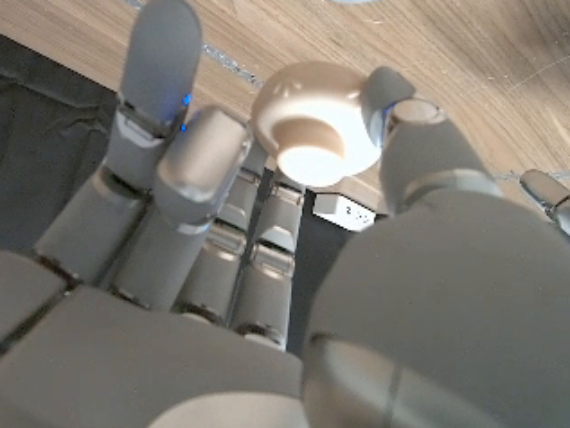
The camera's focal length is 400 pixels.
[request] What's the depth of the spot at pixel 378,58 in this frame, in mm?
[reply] approximately 399 millimeters
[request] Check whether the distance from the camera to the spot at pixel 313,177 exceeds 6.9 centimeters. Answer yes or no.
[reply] yes
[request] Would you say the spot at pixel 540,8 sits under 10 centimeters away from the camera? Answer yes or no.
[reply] no
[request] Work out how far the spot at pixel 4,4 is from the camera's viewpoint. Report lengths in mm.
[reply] approximately 439 millimeters
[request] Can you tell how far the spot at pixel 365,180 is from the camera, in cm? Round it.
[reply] approximately 77 centimeters
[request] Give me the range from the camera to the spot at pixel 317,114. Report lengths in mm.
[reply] approximately 131 millimeters
